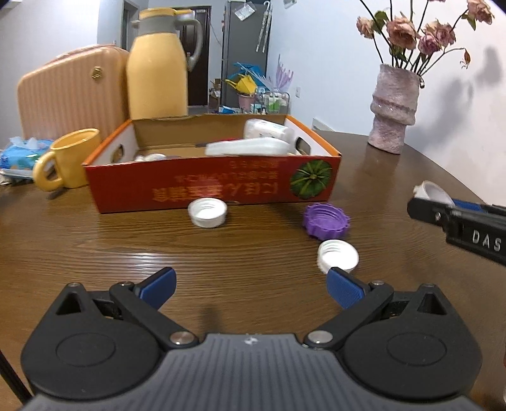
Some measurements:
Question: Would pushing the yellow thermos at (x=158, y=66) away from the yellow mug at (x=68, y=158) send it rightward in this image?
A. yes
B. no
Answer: A

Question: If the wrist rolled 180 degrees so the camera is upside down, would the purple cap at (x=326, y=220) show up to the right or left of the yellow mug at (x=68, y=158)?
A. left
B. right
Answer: A

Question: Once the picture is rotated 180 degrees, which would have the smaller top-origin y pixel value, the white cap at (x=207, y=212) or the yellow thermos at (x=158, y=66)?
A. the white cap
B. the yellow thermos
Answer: A

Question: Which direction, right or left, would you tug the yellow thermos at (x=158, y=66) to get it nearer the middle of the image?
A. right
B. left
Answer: A

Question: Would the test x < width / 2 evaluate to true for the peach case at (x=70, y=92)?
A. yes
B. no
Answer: A

